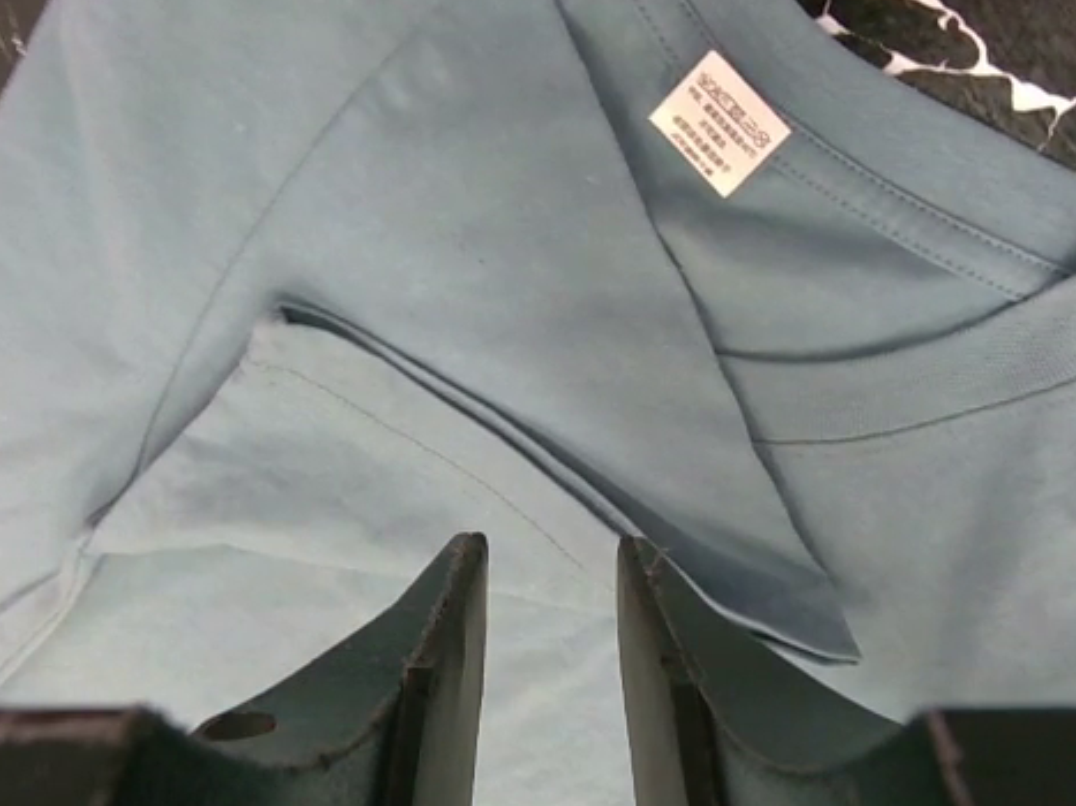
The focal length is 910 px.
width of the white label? 1.0 inches.
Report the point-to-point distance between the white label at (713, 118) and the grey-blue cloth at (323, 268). 4.4 inches.
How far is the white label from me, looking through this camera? 7.7 inches.
